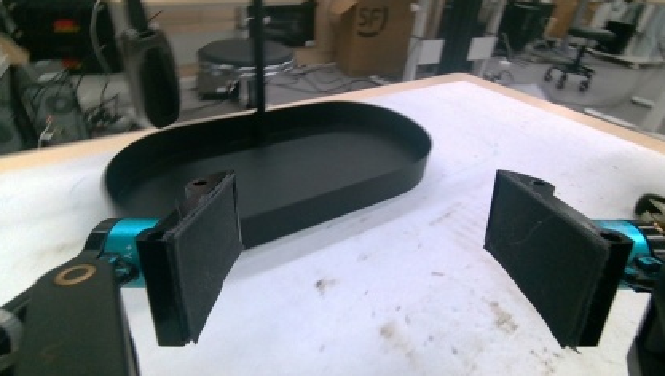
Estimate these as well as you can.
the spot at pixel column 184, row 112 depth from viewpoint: 193.4 centimeters
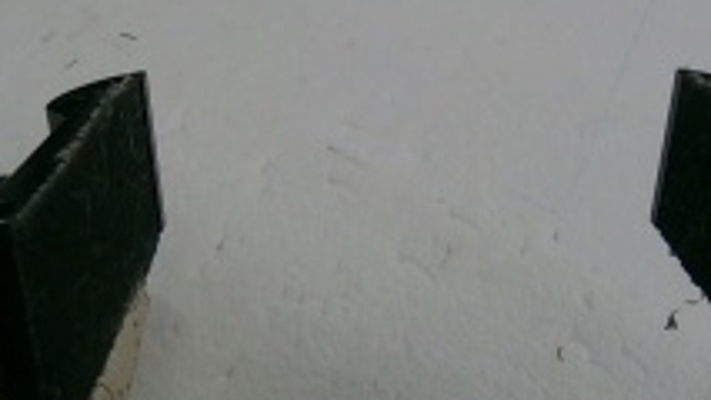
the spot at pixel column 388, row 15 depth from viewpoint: 23.6 centimeters
